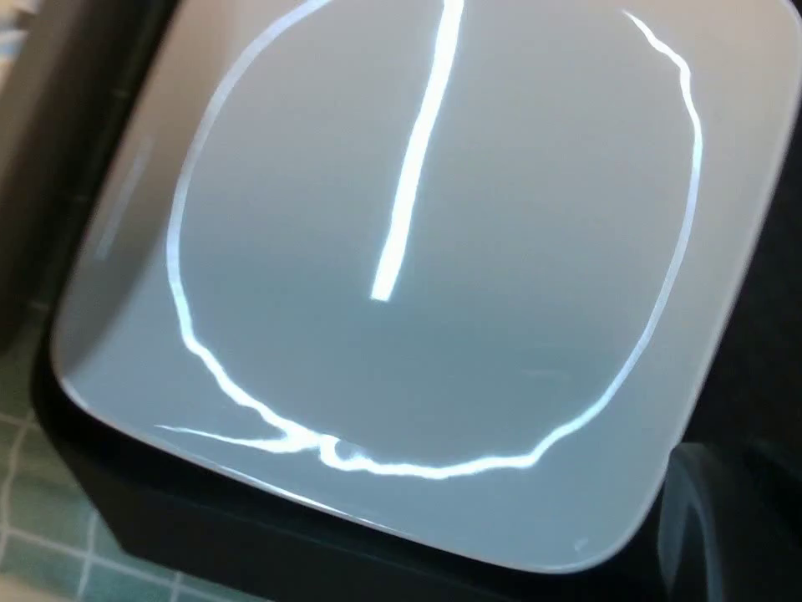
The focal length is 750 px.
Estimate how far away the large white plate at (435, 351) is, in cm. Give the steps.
True span ≈ 24.5 cm
Opposite edges: (137, 109), (727, 316)
Apparent span = sqrt((727 - 137)^2 + (316 - 109)^2) = 625 px
Distance = focal length * true span / apparent span = 750 * 24.5 / 625 = 29.4 cm
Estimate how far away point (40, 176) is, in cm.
26.0
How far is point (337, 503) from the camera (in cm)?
28.0
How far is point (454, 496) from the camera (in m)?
0.28
